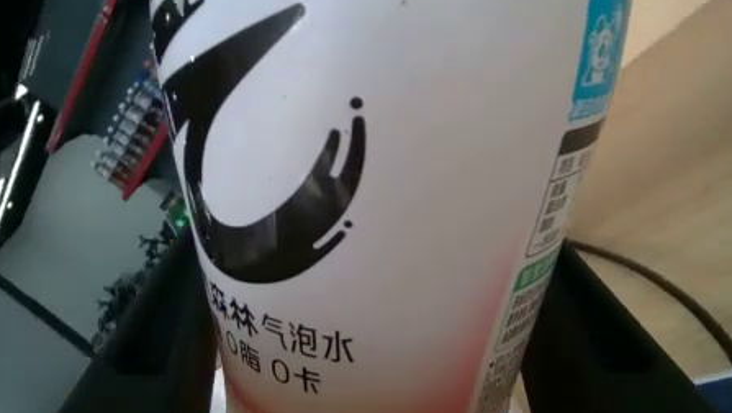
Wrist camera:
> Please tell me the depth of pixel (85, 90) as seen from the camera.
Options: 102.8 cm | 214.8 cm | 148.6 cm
214.8 cm
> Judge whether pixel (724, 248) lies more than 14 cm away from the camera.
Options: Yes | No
Yes
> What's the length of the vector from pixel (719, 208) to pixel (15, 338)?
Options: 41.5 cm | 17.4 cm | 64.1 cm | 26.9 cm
64.1 cm
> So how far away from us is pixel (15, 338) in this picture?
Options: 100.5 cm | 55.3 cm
55.3 cm
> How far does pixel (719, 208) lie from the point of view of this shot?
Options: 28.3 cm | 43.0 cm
28.3 cm
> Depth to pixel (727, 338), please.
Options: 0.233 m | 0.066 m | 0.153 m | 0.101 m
0.233 m
